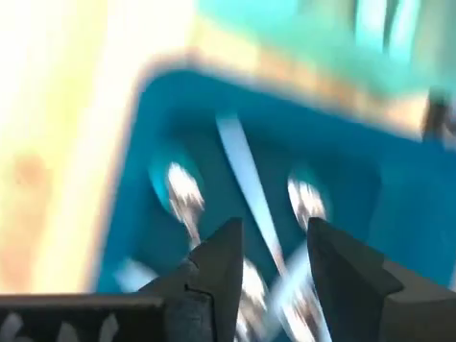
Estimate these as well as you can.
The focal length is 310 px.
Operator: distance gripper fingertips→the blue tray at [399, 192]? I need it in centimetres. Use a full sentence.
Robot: The distance from the fingertips to the blue tray at [399, 192] is 13.7 centimetres.
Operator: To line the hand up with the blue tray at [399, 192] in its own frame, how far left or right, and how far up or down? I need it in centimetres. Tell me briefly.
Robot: Move 9.2 centimetres right and 2.7 centimetres down.
